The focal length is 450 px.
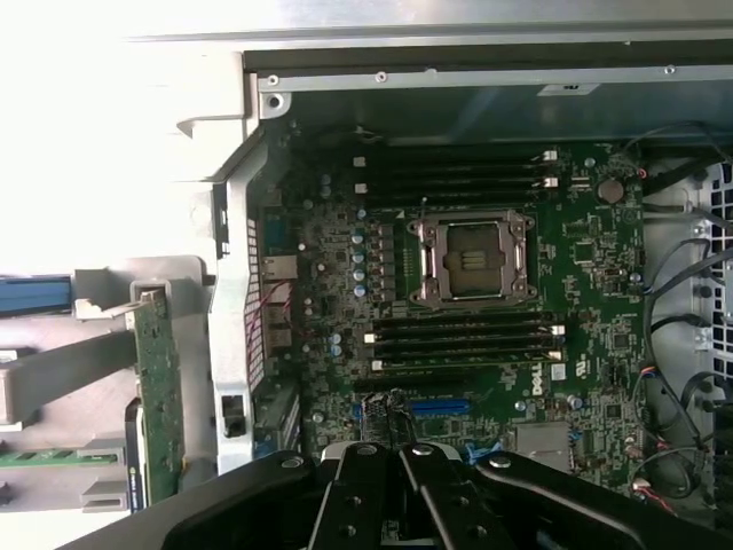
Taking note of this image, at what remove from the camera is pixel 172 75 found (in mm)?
206

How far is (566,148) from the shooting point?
0.360 metres

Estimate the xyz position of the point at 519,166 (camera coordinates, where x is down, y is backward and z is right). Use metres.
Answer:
(-0.090, -0.355, 0.122)

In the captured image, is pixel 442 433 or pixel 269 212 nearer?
pixel 269 212

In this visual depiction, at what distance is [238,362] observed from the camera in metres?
0.208

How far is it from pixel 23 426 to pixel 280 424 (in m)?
0.249

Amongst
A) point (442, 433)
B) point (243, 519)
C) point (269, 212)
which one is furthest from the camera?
point (442, 433)

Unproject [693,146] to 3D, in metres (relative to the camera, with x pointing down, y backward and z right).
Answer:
(-0.111, -0.368, 0.271)

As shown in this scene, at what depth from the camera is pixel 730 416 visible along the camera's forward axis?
318 millimetres

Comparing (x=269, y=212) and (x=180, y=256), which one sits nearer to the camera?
(x=269, y=212)

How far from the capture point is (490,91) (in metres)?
0.250

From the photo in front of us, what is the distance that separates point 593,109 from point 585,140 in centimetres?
8.3

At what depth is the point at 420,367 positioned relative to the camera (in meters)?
0.356

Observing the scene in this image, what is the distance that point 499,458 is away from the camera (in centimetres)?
10.4

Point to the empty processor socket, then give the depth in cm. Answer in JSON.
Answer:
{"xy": [473, 258], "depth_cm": 35.8}

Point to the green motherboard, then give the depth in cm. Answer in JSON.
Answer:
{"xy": [573, 251], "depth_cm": 36.4}

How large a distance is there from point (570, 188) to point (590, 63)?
16.5 cm

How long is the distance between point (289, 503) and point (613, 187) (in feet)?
1.186

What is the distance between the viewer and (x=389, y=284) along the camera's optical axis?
0.354 m
